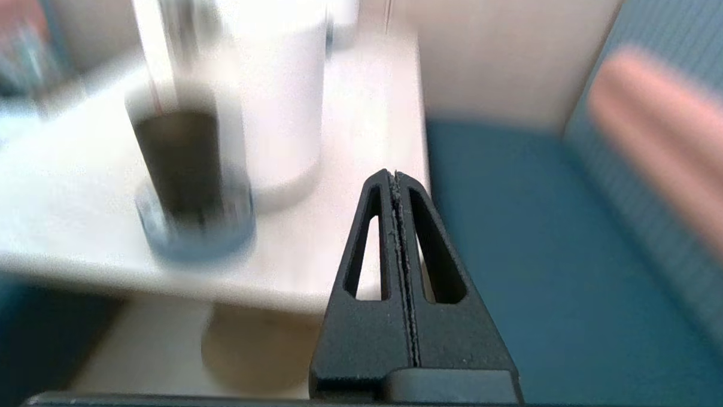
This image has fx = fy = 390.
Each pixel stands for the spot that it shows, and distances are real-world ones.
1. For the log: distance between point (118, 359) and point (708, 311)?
143.8 centimeters
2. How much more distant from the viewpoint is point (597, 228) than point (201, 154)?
66.3 centimeters
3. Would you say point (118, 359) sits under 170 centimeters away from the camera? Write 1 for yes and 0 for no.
1
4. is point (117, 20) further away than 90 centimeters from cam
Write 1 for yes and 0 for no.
1
